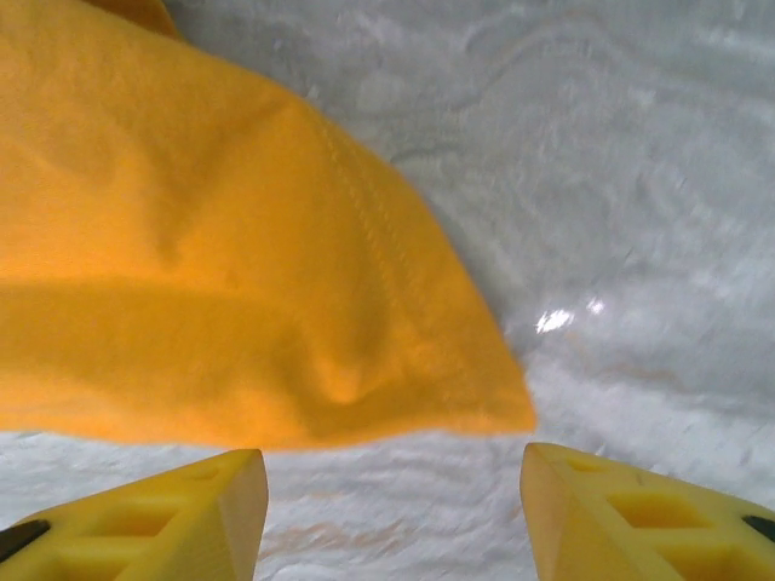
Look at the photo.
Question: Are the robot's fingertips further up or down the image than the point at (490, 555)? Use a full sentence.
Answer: The robot's fingertips are further up in the image.

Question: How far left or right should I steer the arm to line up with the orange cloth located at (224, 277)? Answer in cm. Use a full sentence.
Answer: The sideways correction needed to align the end effector with the orange cloth is 4.3 centimeters left.

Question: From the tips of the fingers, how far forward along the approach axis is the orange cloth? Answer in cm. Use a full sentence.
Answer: The remaining forward travel before the fingers are even with the orange cloth is 4.2 centimeters.

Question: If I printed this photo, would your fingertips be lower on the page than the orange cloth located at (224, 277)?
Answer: Yes.

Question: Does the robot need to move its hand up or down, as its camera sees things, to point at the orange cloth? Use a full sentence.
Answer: In the wrist camera image, pointing straight at the orange cloth requires the gripper to move up.

